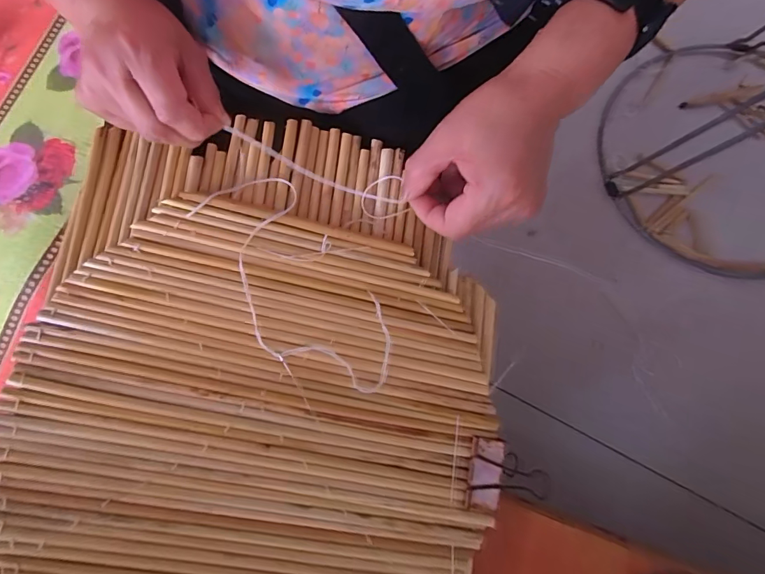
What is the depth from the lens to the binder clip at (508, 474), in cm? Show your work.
Edges: (467, 477), (549, 477)
Actual size across the line of sight ~ 6.2 cm
Size in pixels = 549 - 467 = 82 px
Focal length ~ 430 px
Depth = focal length * actual size / size in pixels = 430 * 6.2 / 82 = 32.5 cm
